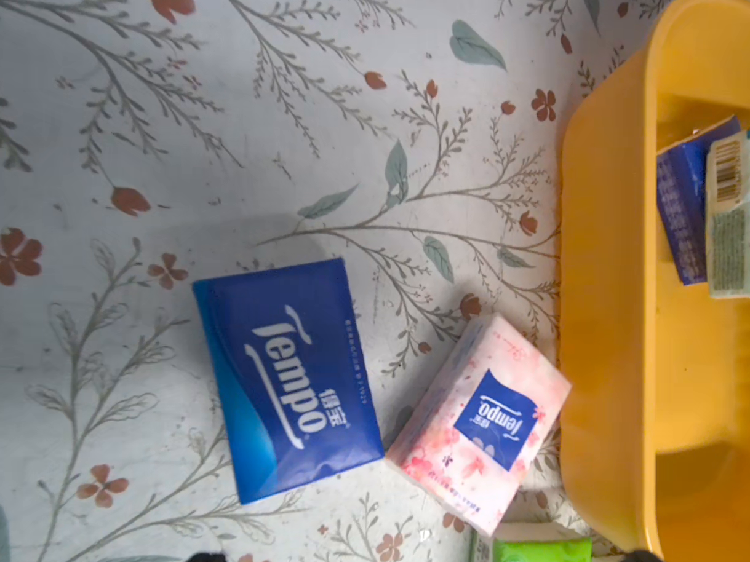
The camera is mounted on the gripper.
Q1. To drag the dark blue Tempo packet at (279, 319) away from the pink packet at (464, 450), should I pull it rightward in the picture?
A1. No.

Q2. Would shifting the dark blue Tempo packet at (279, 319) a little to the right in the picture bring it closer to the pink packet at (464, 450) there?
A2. Yes.

